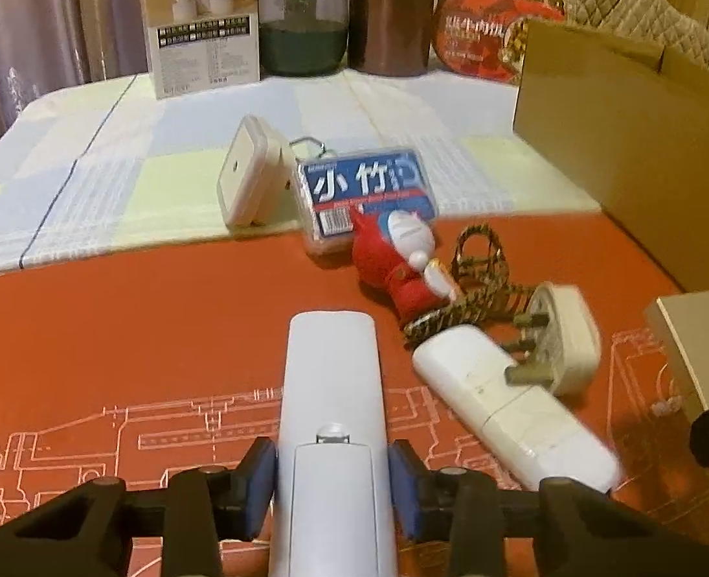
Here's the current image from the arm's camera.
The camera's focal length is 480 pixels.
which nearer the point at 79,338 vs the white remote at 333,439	the white remote at 333,439
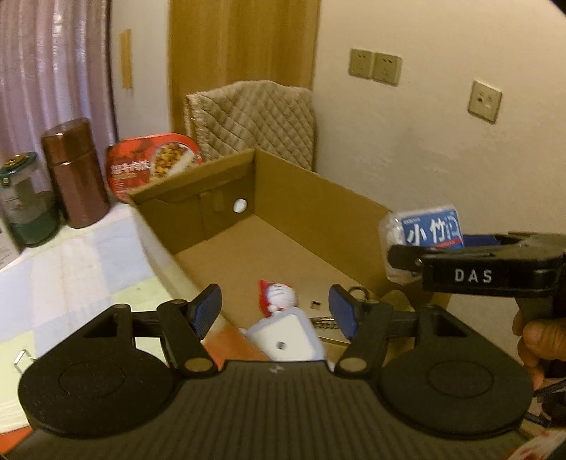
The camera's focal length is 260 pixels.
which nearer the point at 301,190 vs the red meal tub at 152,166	the point at 301,190
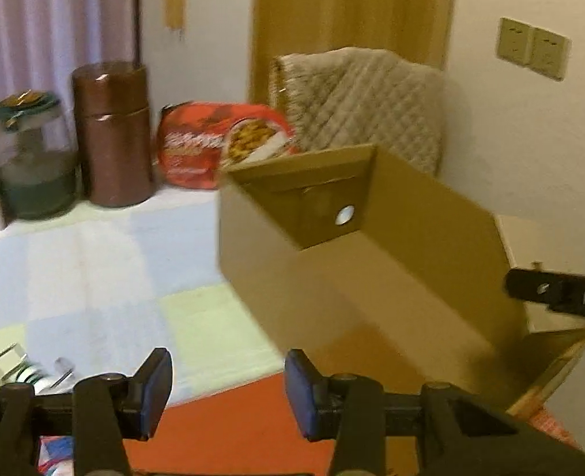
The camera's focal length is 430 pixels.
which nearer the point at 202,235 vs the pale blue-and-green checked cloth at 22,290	the pale blue-and-green checked cloth at 22,290
